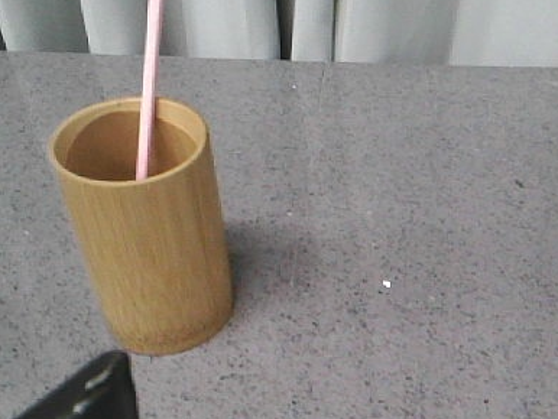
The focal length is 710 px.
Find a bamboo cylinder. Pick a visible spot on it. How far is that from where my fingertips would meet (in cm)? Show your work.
Where the fingertips would meet: pixel (380, 396), depth ~ 11.7 cm
Bamboo cylinder: pixel (151, 236), depth ~ 35.7 cm
Forward = object depth - fingertip depth = 35.7 - 11.7 = 24.0 cm
Right of the fingertips ~ -10.9 cm
Down from the fingertips ~ -1.4 cm
Distance = sqrt(forward**2 + right**2 + down**2) = sqrt(24.0**2 + (-10.9)**2 + (-1.4)**2) = 26.4 cm
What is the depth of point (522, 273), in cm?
48.0
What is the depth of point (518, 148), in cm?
59.5
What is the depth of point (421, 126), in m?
0.62
